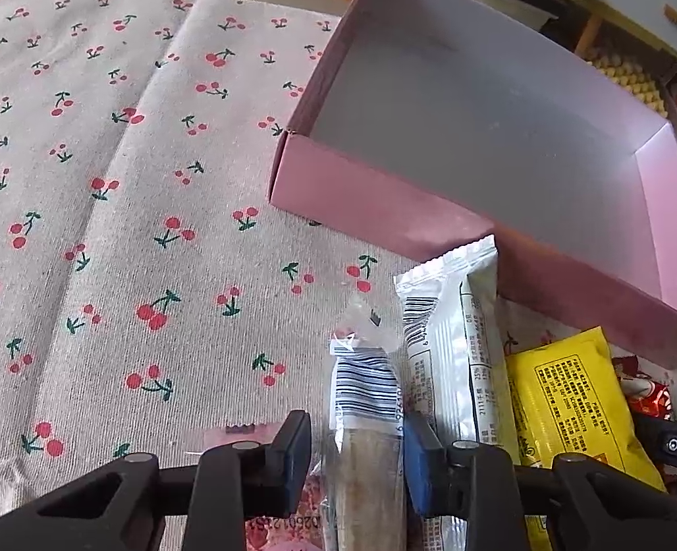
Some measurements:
the yellow packet depth estimate (centimetres): 16.0
the cherry-print cloth located at 29,194 depth (centimetres): 18.5
further back: the surface at 10,413 or the empty pink box located at 379,207: empty pink box located at 379,207
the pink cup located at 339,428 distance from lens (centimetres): Not visible.
range to the surface at 589,324 (centimetres): 22.1
